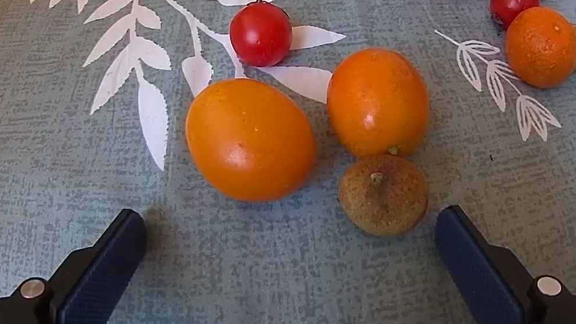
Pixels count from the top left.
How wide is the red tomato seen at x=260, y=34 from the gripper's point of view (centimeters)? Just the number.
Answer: 2.6
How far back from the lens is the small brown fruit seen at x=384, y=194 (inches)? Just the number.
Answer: 3.9
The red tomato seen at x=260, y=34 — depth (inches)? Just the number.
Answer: 5.6
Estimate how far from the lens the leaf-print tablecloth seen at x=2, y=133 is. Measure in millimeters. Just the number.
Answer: 132
